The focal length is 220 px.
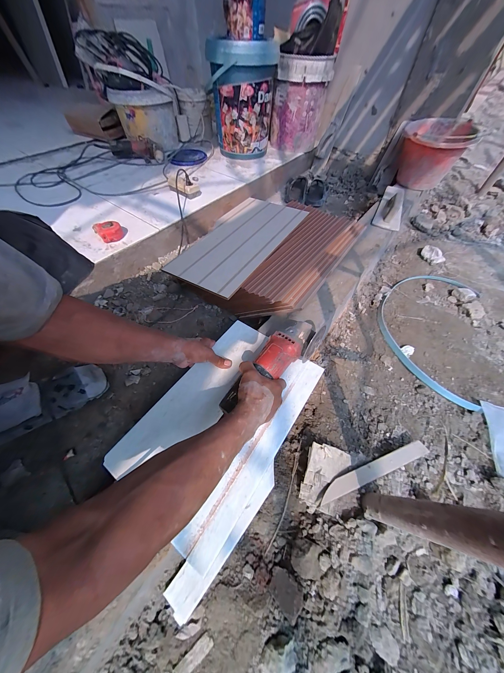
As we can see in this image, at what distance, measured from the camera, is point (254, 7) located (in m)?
0.859

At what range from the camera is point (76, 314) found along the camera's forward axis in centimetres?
30.5

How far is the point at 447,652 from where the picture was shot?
365mm

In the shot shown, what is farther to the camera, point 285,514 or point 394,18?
point 394,18

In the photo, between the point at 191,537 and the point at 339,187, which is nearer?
the point at 191,537

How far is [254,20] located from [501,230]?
1441 mm

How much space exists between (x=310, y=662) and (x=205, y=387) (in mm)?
457

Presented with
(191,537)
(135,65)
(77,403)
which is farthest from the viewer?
(135,65)

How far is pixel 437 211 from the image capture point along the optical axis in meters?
1.131

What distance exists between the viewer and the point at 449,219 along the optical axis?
1.083 m

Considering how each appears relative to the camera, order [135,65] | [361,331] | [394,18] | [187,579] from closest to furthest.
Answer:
[187,579], [361,331], [394,18], [135,65]

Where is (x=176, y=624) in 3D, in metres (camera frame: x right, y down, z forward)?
(-0.125, 0.475, 0.358)

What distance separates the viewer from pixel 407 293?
0.839 meters

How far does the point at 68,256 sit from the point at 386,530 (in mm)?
732

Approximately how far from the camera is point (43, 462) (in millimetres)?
466

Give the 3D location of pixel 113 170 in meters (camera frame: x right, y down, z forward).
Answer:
(-0.696, -0.833, 1.091)

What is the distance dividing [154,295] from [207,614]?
30.69 inches

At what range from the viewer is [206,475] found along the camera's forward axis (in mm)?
243

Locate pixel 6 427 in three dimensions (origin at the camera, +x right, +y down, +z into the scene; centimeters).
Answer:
(-51.3, 18.9, 45.3)

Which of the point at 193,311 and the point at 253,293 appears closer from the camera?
the point at 253,293

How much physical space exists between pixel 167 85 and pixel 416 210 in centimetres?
143.8

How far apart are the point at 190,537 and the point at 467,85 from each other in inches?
67.96

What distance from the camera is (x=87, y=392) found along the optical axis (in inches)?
20.24
